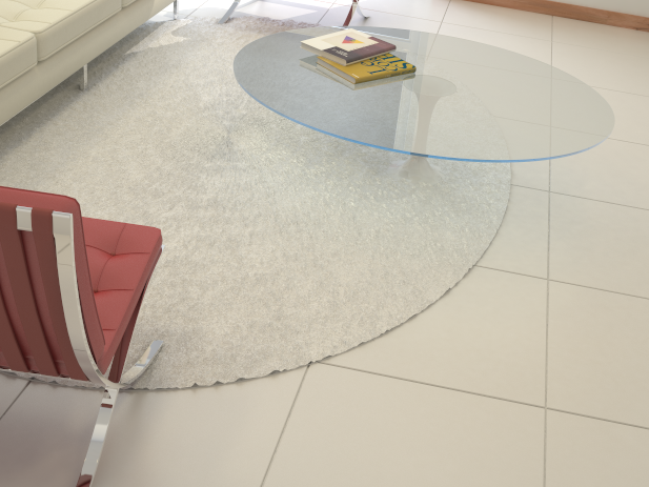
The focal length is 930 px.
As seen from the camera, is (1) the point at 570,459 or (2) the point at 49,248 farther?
(1) the point at 570,459

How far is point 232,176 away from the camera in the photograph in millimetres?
3694

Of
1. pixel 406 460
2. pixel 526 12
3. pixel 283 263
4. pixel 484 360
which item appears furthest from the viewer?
pixel 526 12

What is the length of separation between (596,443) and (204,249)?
1.44 meters

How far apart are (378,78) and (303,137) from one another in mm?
548

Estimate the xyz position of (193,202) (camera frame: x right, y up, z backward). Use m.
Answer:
(-0.48, 0.15, -3.50)

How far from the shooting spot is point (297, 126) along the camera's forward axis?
4.16 m

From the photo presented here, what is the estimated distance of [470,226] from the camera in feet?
11.6

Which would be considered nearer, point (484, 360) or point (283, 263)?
point (484, 360)

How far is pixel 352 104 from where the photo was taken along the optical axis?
135 inches

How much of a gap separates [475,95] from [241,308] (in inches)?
52.8

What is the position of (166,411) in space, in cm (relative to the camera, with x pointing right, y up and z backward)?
(-41, -44, -256)

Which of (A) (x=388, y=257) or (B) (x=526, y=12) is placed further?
(B) (x=526, y=12)

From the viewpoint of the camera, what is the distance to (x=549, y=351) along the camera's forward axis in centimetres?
292

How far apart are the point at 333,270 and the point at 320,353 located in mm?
452

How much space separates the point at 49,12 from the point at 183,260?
138 centimetres

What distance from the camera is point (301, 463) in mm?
2439

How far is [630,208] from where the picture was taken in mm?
3800

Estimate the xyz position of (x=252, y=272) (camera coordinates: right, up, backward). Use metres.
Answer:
(-0.24, -0.10, -3.15)

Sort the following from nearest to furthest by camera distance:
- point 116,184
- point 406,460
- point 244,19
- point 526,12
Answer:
point 406,460 → point 116,184 → point 244,19 → point 526,12

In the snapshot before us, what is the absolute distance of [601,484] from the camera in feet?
8.04

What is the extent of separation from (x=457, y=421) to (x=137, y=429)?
33.7 inches

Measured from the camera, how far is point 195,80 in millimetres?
4515
